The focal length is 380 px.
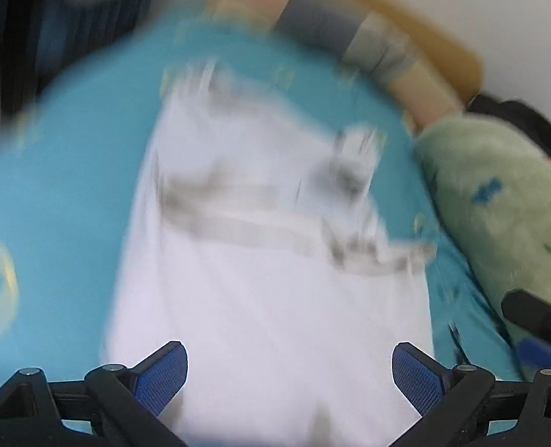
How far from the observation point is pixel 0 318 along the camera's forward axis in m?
0.201

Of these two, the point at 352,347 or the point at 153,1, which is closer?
the point at 352,347

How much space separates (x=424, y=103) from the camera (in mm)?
786

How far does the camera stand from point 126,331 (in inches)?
9.38

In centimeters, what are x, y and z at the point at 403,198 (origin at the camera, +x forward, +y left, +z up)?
(52.7, -18.2, 3.8)

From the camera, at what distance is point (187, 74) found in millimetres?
479

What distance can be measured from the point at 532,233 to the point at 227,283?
396mm

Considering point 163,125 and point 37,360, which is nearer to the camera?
point 37,360

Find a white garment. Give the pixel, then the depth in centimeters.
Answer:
[266,268], 32.2 centimeters

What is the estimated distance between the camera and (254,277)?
0.312 meters

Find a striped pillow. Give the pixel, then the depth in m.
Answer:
[358,32], 0.731 m

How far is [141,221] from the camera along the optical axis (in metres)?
0.301

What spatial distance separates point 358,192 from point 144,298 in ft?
0.905

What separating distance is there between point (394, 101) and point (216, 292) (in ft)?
2.194

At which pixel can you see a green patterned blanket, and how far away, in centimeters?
[539,217], 42.3 centimeters

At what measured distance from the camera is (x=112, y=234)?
0.285 m

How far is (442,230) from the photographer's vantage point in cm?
53.6

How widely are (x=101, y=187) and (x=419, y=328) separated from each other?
1.093ft

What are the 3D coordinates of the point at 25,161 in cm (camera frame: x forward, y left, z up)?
(29.0, 22.4, 6.0)

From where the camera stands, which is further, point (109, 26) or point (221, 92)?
point (109, 26)
